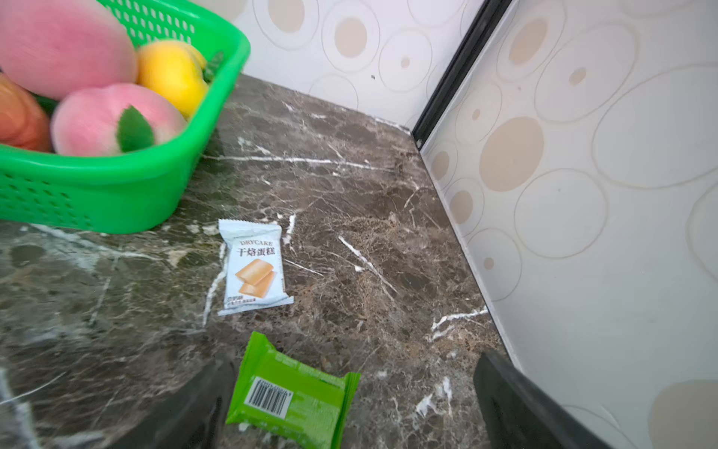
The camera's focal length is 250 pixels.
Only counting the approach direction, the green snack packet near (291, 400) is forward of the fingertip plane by 3.4 cm.
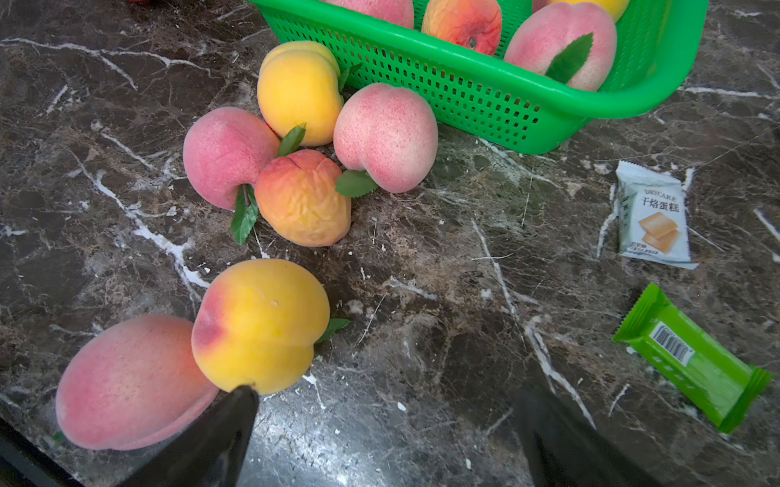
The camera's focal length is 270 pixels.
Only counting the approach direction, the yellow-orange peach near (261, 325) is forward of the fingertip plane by 5.5 cm.
